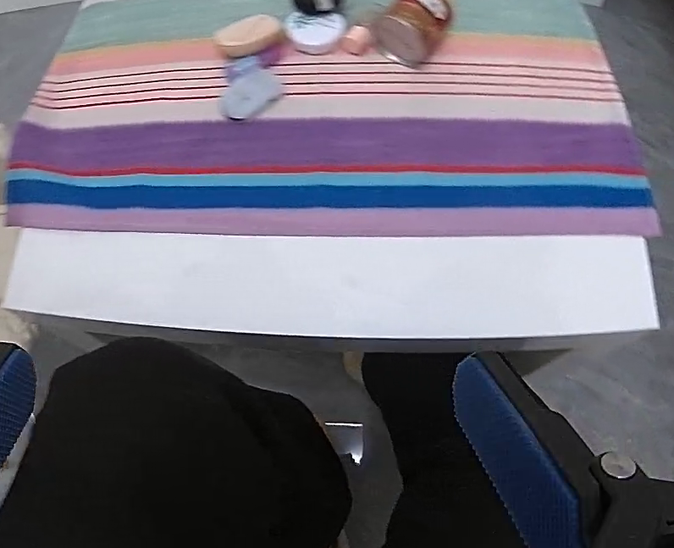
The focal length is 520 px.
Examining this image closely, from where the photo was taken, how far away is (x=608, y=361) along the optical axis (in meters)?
0.805

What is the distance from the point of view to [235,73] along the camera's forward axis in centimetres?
44.5

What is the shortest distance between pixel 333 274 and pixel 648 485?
32.2cm

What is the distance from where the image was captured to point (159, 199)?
410mm

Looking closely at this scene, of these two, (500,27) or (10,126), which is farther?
(10,126)

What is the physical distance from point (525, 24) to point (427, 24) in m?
0.137

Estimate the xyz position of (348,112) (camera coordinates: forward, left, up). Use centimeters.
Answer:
(43.7, -1.2, 13.8)

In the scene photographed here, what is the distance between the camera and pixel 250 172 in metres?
0.418

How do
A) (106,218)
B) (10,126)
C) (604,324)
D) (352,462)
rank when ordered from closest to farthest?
(604,324)
(106,218)
(352,462)
(10,126)

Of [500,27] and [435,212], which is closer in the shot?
[435,212]

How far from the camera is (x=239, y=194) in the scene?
0.411 metres

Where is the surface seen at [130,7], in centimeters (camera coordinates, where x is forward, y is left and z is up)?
(50.0, 22.6, 30.0)

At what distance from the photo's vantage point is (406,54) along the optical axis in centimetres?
44.6

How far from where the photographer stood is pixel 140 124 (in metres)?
0.438

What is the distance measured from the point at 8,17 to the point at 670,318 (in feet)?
5.847

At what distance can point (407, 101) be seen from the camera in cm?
44.1

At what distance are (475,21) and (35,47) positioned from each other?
1152mm

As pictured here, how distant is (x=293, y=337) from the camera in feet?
1.228

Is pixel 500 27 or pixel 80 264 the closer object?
pixel 80 264

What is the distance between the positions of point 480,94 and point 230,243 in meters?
0.257

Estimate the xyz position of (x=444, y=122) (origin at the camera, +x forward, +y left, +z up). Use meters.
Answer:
(0.431, -0.095, 0.127)

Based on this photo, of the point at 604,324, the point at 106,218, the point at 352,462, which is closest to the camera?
the point at 604,324

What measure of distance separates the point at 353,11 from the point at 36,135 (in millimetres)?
341
